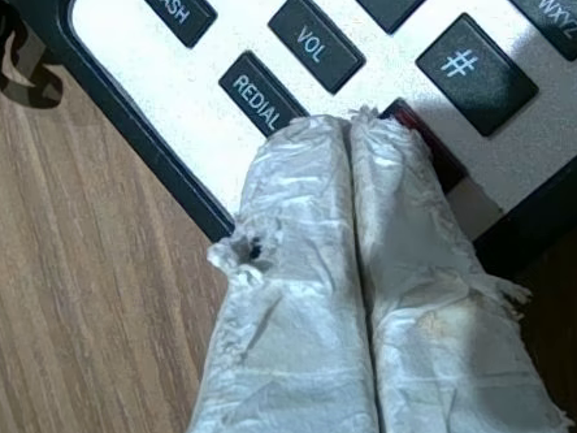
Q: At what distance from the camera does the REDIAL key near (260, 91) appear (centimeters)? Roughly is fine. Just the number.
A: 14
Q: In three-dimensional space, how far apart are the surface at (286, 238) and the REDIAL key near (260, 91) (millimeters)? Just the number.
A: 47
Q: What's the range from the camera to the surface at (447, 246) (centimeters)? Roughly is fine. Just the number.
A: 10
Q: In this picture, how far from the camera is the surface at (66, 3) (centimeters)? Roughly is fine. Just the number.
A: 15
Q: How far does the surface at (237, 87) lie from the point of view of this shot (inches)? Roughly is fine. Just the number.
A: 5
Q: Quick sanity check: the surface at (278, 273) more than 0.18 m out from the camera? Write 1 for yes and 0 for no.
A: 0
